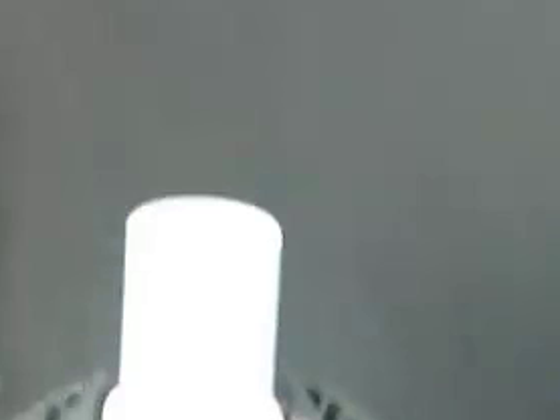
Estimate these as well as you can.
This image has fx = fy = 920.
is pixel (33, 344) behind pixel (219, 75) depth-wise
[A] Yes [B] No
B
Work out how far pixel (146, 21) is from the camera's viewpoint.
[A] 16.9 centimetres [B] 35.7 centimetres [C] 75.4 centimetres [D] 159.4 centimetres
B
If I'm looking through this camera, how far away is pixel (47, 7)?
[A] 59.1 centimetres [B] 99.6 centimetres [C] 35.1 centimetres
C
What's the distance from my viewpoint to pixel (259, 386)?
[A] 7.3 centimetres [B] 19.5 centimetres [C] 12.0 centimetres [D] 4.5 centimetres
C
